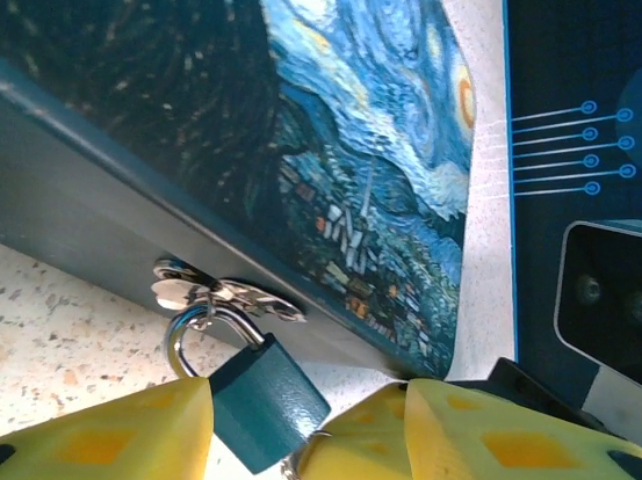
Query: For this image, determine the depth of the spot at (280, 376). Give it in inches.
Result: 4.1 in
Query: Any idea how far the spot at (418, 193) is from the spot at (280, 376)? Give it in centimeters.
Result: 6.5 cm
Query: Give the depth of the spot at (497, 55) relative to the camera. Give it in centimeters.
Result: 57.8 cm
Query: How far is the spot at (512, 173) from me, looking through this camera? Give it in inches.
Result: 25.6 in
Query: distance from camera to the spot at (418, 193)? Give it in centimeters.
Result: 13.2 cm
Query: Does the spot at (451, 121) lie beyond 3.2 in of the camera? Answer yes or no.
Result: yes
